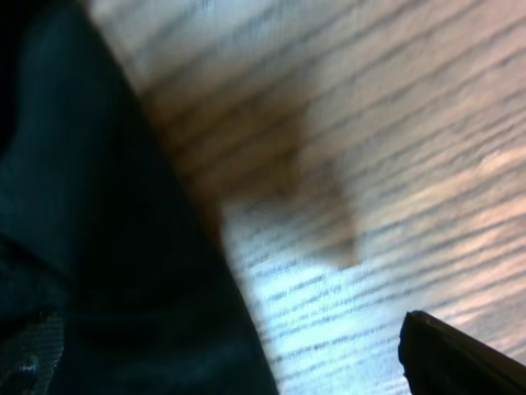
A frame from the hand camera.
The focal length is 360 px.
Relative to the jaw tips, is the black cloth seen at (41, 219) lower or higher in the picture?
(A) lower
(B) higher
(B) higher
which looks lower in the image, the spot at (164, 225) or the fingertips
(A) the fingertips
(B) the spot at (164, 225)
(A) the fingertips
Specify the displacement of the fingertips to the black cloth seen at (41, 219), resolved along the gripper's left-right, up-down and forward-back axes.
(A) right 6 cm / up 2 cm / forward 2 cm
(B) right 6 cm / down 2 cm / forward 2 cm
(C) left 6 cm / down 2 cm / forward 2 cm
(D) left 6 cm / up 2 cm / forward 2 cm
(D) left 6 cm / up 2 cm / forward 2 cm
